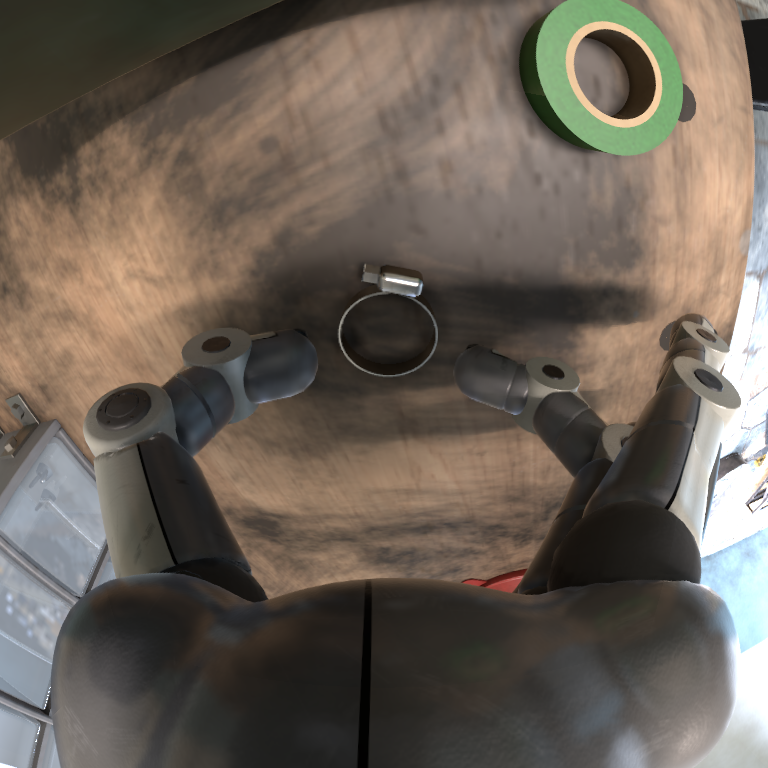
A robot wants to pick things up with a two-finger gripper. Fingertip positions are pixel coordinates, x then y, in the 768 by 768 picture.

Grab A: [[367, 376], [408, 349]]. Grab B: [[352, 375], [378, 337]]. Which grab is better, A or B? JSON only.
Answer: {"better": "B", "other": "slips"}

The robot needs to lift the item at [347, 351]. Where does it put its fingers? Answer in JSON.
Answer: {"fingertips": [[318, 380], [484, 327]]}

